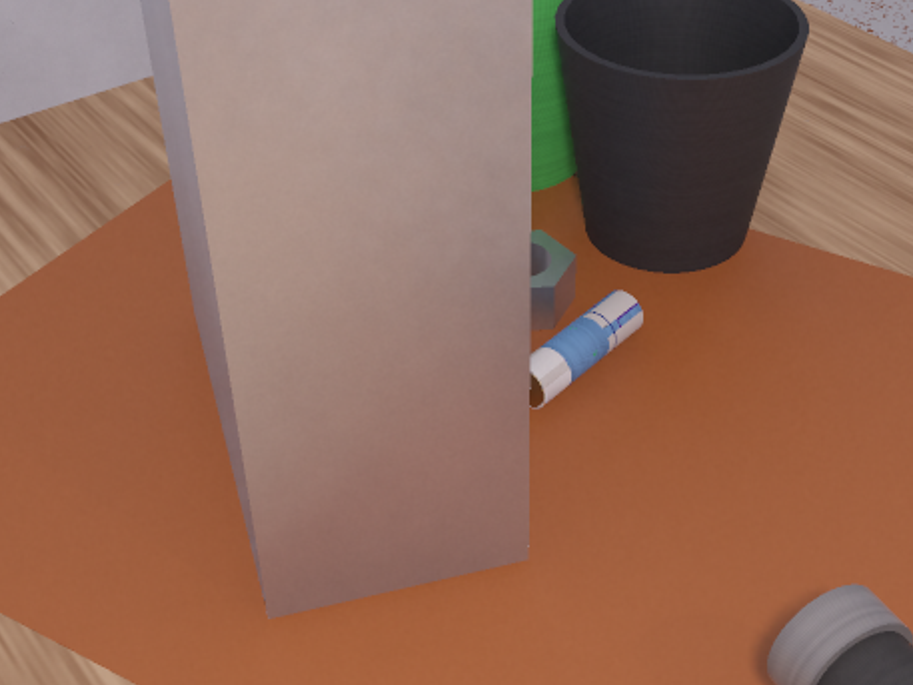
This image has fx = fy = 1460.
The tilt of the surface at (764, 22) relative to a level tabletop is 81 degrees.
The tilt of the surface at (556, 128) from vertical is 2 degrees.
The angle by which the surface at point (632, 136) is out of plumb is 9 degrees.
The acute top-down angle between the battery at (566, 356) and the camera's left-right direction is 49 degrees.
